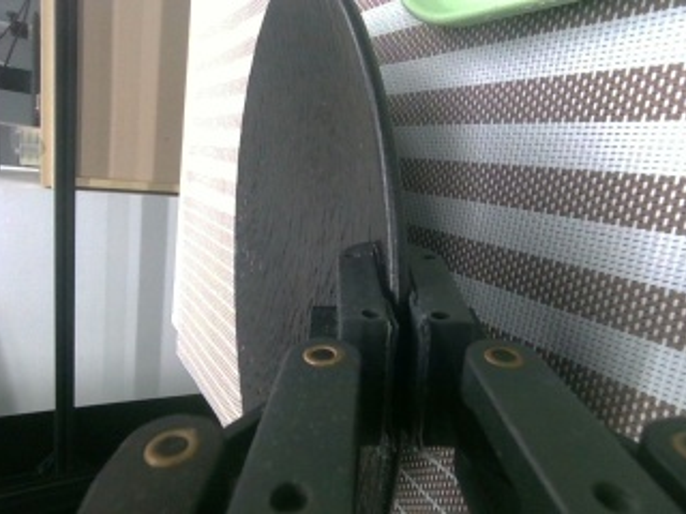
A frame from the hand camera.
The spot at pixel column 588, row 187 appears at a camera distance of 11 centimeters.
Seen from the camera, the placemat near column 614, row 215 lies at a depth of 10 centimeters.
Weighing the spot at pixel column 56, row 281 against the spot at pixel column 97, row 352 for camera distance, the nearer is the spot at pixel column 56, row 281.
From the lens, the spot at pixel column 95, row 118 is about 131 centimeters away.
